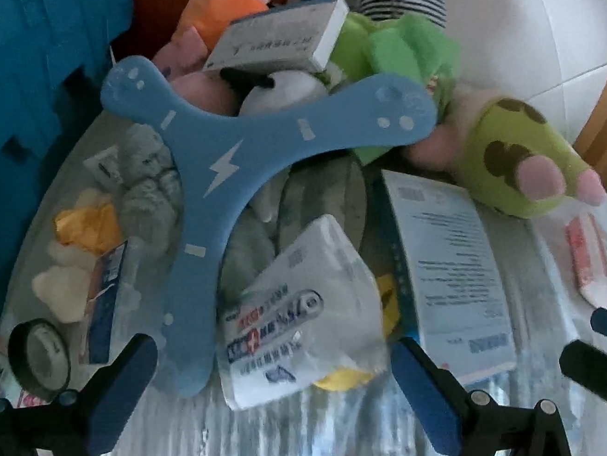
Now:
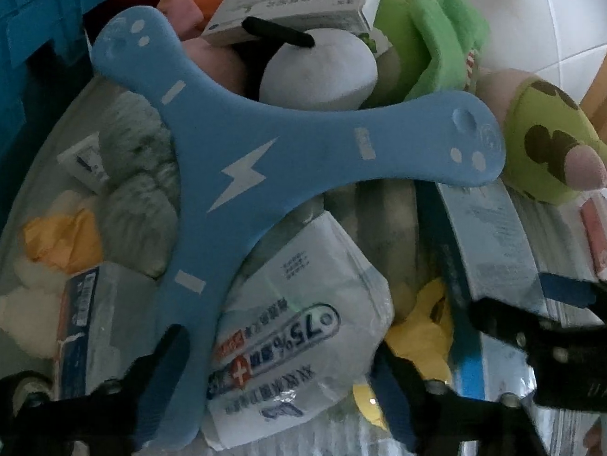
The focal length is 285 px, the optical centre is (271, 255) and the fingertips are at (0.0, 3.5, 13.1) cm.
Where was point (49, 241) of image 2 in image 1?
[79, 228]
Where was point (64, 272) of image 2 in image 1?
[92, 253]
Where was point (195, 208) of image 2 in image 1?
[194, 197]
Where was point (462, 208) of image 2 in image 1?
[411, 212]
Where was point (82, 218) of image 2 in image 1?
[106, 210]
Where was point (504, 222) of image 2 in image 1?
[460, 227]
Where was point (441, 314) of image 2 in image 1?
[387, 302]
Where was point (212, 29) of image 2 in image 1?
[208, 67]
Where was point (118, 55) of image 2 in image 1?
[121, 97]
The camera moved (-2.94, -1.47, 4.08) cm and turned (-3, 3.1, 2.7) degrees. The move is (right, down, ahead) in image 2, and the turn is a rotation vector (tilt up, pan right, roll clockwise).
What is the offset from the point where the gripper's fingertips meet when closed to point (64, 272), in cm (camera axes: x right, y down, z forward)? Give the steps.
Match in image 1: (92, 253)
Lens distortion: too large to triangulate
Estimated depth ≈ 11.7 cm
Right of the camera ≈ -10.6 cm
Down from the camera ≈ 0.8 cm
Offset = (right, down, depth) - fingertips = (-10.6, 0.8, 11.7) - (0.0, 3.5, 13.1) = (-10.6, -2.7, -1.4) cm
Would closing now pinch that exact spot? no
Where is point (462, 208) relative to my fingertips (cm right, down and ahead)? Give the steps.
Match in image 1: (411, 212)
Lens distortion: too large to triangulate
Estimated depth ≈ 14.2 cm
Right of the camera ≈ 11.6 cm
Down from the camera ≈ -2.8 cm
Offset = (right, down, depth) - fingertips = (11.6, -2.8, 14.2) - (0.0, 3.5, 13.1) = (11.6, -6.3, 1.1) cm
Would closing now pinch that exact spot? no
